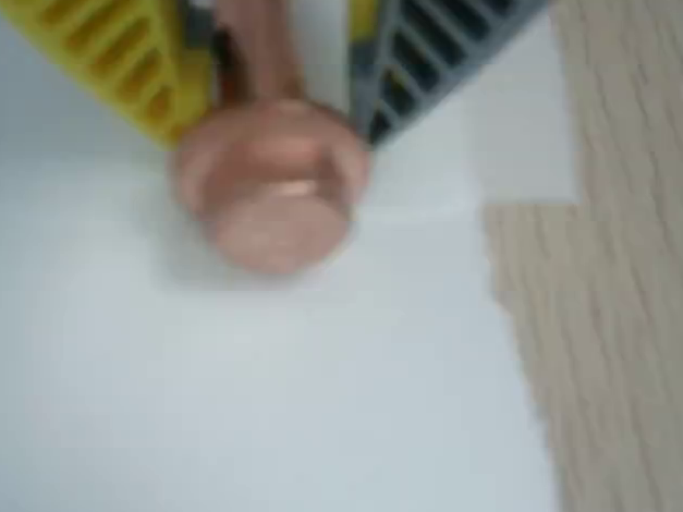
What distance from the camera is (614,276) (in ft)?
0.43

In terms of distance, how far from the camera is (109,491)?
0.507ft

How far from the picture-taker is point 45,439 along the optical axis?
0.487 ft

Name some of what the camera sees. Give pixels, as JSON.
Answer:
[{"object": "copper bolt", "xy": [271, 192]}]

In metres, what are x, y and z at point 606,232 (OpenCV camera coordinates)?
(0.067, -0.006, 0.126)

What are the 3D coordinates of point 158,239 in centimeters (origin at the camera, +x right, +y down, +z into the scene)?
(-4.7, -0.4, 12.6)

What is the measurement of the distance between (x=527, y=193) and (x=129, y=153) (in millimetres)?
99

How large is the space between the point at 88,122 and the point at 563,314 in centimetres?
13.0

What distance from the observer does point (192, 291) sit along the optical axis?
5.20 inches

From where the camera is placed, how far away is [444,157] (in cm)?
12.2

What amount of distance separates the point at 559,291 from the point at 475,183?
0.04m

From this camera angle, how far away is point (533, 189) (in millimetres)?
125

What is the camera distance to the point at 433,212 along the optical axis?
12.5cm

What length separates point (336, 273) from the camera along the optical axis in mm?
130
